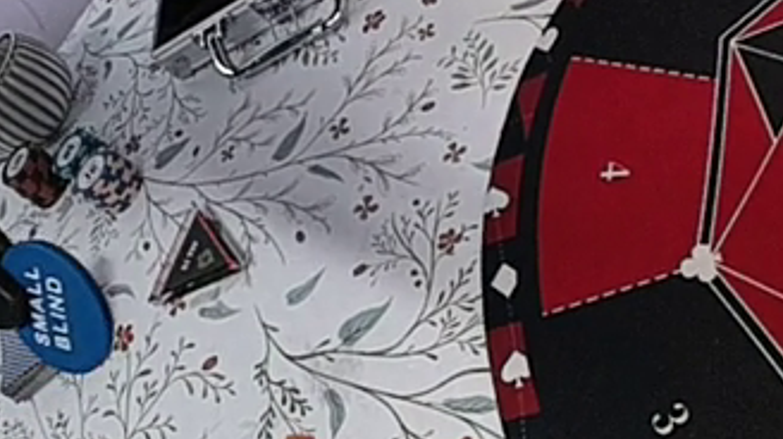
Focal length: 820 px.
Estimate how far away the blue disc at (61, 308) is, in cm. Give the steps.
Real size ≈ 4.6 cm
Edges: (43, 241), (78, 373)
Size in pixels = √((78 − 43)² + (373 − 241)²) = 137 px
Distance = focal length × real size ÷ size in pixels = 820 × 4.6 ÷ 137 = 27.5 cm
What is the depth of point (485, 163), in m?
0.39
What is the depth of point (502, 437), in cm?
31.9
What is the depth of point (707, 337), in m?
0.28
